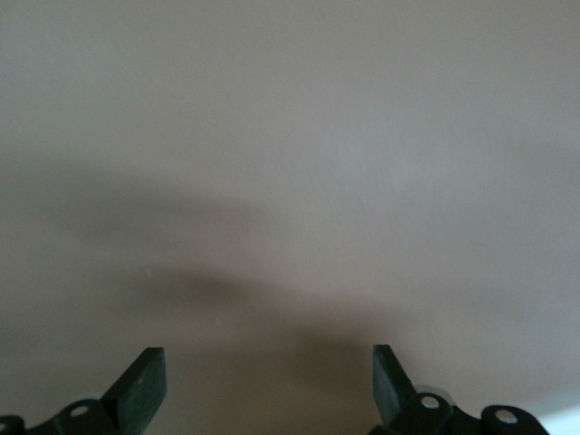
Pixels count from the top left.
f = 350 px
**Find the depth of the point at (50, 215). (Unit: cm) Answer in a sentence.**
I'd estimate 24.6 centimeters.

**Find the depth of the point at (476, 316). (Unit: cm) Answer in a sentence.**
I'd estimate 29.2 centimeters.

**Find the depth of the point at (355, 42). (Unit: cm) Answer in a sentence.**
I'd estimate 24.9 centimeters.

